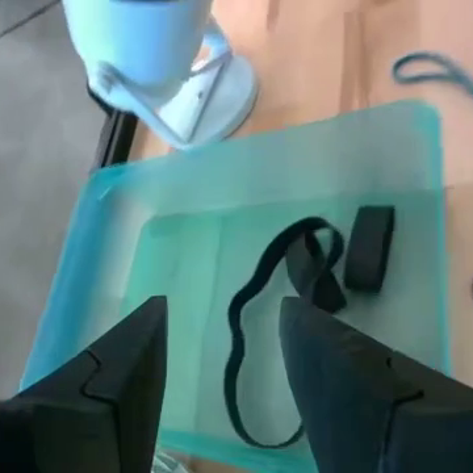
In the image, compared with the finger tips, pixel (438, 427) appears lower.
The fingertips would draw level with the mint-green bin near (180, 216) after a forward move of 25.3cm.
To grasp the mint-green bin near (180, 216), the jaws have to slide left.
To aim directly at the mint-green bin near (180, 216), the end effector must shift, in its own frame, down.
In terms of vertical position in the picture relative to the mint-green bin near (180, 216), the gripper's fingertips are further down.
